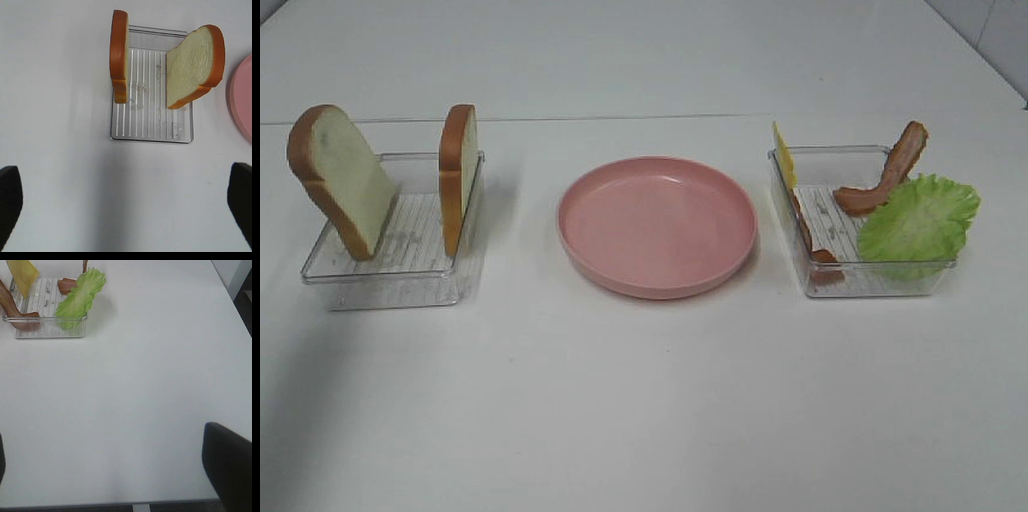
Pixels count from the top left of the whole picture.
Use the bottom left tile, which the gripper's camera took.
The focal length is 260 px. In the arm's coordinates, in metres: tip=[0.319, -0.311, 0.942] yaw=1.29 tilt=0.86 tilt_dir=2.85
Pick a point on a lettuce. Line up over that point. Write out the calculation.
Lettuce: at (80, 294)
Spot straight below the gripper: (92, 490)
Offset right in the picture ≈ -0.024 m
Offset up in the picture ≈ 0.303 m
Picture right, in the arm's axes = (cos(yaw), sin(yaw)) = (cos(1.29), sin(1.29)) = (0.277, 0.961)
Picture up, in the arm's axes = (-sin(yaw), cos(yaw)) = (-0.961, 0.277)
Move = offset right × picture right + offset up × picture up = -0.024 × (0.277, 0.961) + 0.303 × (-0.961, 0.277) = (-0.298, 0.061) m
New position = tip + move = (0.319, -0.311) + (-0.298, 0.061) = (0.021, -0.250) m
Length of the move = √((-0.298)² + 0.061²) = 0.304 m
Lined up before the move (within 0.02 m)? 0.304 ≥ 0.02, so no
